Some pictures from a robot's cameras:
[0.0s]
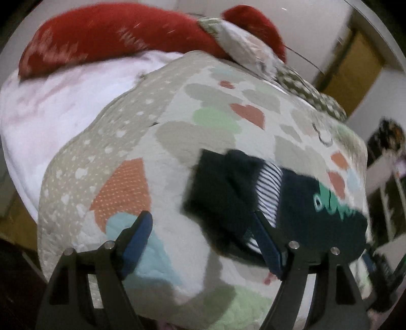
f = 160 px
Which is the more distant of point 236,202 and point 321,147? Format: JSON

{"estimate": "point 321,147"}

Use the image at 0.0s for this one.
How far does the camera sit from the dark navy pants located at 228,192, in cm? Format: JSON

{"estimate_cm": 15.2}

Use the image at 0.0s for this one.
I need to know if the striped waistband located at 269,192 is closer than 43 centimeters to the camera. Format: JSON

{"estimate": true}

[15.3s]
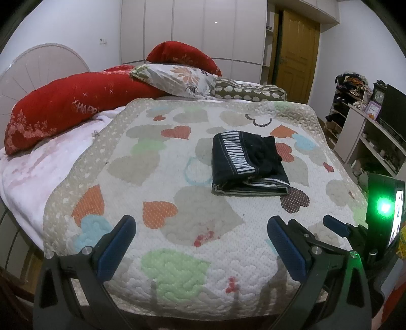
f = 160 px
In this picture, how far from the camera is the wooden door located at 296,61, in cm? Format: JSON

{"estimate_cm": 185.3}

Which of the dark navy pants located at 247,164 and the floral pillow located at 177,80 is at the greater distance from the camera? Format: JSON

{"estimate": "floral pillow"}

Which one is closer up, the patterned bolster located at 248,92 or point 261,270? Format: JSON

{"estimate": "point 261,270"}

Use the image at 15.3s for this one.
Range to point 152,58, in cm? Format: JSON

{"estimate_cm": 64.1}

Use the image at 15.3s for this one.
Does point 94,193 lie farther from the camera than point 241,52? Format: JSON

{"estimate": false}

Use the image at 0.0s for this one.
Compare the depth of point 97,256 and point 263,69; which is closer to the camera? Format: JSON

{"estimate": "point 97,256"}

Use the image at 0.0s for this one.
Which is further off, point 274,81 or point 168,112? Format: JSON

{"estimate": "point 274,81"}

